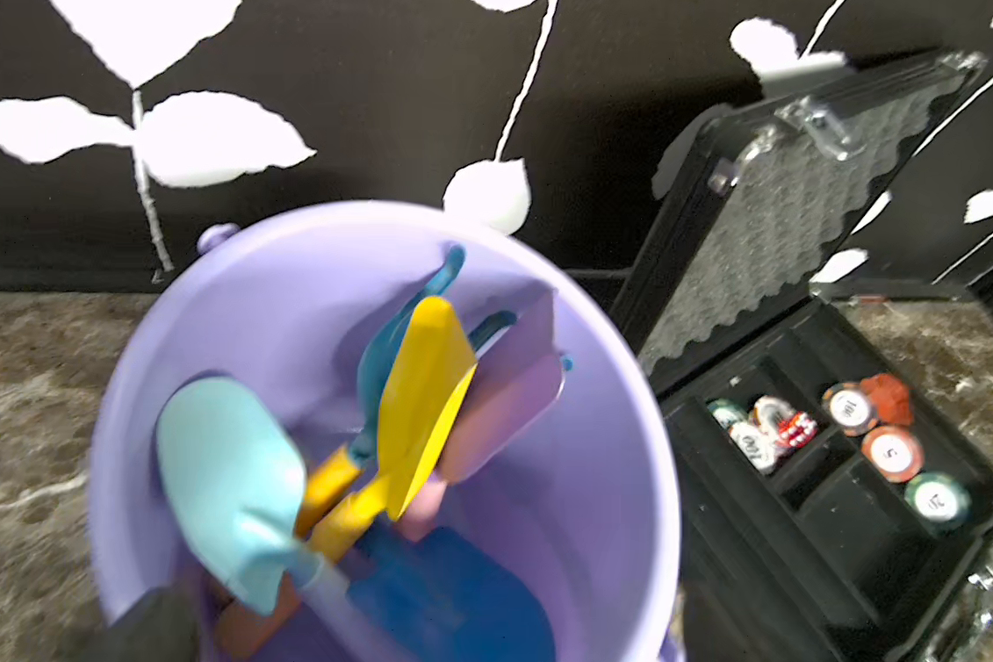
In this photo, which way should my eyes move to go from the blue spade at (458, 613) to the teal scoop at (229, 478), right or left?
left
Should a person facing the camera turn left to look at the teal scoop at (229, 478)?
no
